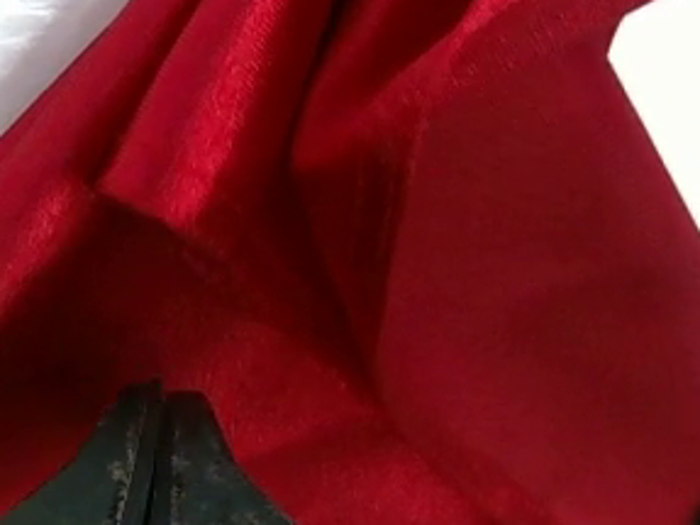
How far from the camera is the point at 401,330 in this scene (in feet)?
0.539

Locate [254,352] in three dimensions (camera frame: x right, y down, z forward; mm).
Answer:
(-16, 15, 158)

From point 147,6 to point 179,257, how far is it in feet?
0.121

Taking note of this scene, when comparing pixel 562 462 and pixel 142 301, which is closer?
pixel 142 301

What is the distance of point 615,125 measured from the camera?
16.9 centimetres

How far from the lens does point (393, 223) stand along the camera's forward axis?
150mm

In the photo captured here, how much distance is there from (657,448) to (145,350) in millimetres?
103

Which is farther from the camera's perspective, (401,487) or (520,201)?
(401,487)

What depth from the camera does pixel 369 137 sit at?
13.6cm

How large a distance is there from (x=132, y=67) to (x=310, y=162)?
28 millimetres

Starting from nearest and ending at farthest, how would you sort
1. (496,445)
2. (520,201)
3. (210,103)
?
(210,103) → (520,201) → (496,445)

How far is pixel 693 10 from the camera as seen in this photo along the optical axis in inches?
7.49

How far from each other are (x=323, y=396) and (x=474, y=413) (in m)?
0.029

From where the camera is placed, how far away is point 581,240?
0.173 meters

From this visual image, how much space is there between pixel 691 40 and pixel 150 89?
0.114m

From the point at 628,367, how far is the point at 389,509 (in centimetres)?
5.2

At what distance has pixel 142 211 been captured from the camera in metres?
0.128

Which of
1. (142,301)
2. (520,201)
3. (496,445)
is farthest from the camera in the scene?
(496,445)

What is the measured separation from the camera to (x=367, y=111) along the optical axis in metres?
0.135

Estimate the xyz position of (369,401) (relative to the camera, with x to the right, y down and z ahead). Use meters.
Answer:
(0.003, 0.025, 0.174)

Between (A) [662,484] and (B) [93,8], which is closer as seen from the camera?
(B) [93,8]

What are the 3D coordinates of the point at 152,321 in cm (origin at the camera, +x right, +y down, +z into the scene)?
(-3.1, 0.9, 14.6)

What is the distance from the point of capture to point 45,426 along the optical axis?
0.142 metres
